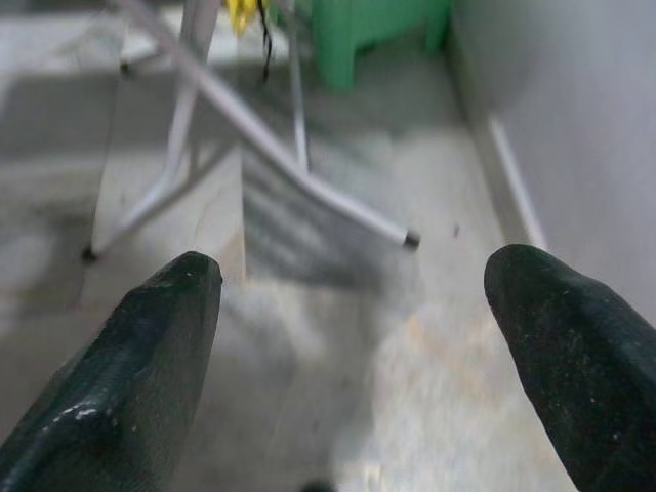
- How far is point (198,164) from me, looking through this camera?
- 33.1 inches
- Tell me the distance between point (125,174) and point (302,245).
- 15.8 inches
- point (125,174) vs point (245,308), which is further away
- Point (125,174)
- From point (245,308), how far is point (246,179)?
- 10.3 inches
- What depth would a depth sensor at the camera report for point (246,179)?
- 32.5 inches
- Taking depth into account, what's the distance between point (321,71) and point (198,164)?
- 13.9 inches
